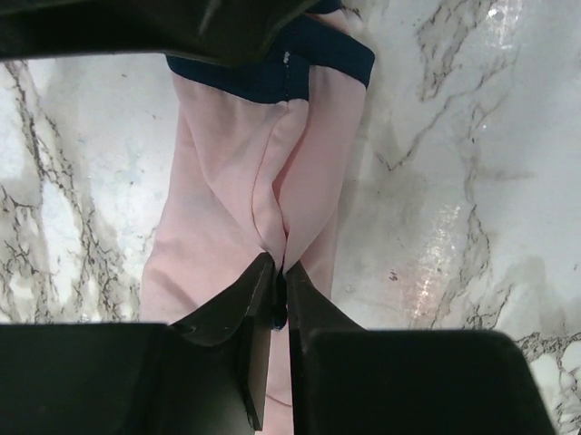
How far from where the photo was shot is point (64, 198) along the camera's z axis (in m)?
0.196

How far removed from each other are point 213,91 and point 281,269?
0.078 metres

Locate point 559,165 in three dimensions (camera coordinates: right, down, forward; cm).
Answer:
(11.0, -2.3, 14.4)

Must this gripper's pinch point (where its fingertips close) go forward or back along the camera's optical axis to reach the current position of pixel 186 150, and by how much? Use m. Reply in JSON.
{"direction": "forward", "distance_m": 0.020}

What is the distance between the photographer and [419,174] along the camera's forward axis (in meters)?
0.156

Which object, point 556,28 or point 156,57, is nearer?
point 556,28

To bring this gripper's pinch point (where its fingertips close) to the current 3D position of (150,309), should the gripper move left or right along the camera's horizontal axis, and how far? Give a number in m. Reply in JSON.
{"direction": "left", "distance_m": 0.069}

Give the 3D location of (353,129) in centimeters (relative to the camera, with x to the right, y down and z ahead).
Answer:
(2.5, -3.8, 14.5)

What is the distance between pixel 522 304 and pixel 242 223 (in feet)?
0.437

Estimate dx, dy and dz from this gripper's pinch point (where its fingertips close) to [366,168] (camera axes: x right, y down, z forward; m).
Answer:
(0.039, -0.043, 0.011)

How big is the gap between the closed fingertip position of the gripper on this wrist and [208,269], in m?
0.043

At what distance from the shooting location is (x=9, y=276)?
0.219 meters

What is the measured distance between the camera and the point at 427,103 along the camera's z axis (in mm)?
148

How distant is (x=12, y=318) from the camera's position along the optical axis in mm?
228

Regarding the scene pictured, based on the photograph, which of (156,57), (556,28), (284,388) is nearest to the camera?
(556,28)

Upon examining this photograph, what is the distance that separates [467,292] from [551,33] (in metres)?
0.111

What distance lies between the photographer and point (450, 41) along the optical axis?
0.461 ft

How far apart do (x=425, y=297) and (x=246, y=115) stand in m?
0.118

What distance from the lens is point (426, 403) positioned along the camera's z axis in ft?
0.097

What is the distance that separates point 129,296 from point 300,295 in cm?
14.7

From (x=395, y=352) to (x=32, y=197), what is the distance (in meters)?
0.231

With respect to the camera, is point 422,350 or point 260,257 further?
point 260,257

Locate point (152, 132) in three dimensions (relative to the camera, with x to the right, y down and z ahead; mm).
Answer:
(-69, -44, 175)

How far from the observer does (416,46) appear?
0.470 ft

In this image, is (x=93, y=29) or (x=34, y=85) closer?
(x=93, y=29)

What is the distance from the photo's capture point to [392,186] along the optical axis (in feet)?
0.524

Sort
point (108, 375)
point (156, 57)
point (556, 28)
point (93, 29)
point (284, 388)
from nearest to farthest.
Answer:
point (108, 375), point (93, 29), point (556, 28), point (156, 57), point (284, 388)
